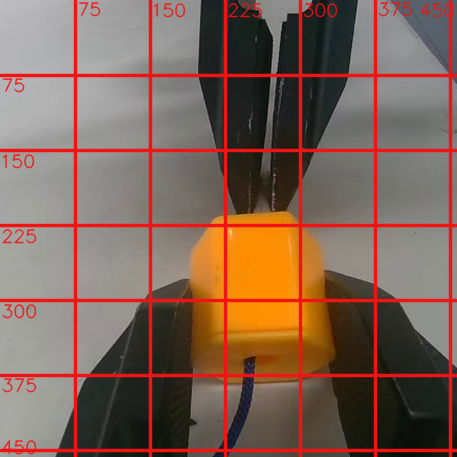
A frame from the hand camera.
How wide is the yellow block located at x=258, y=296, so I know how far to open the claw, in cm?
The yellow block located at x=258, y=296 is roughly 2.8 centimeters across.
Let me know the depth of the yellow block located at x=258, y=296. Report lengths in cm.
In this image, the depth of the yellow block located at x=258, y=296 is roughly 8.2 centimeters.
